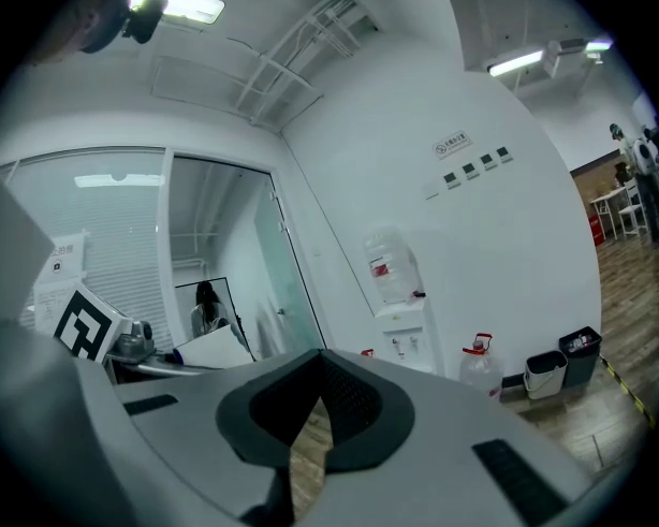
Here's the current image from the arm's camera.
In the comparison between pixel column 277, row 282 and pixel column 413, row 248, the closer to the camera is pixel column 413, row 248.
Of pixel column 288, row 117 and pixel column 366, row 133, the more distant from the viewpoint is pixel column 288, row 117.
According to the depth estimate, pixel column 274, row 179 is 139 centimetres from the camera.
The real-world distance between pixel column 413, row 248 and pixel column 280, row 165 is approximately 148 centimetres.
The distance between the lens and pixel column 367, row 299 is 126 centimetres.
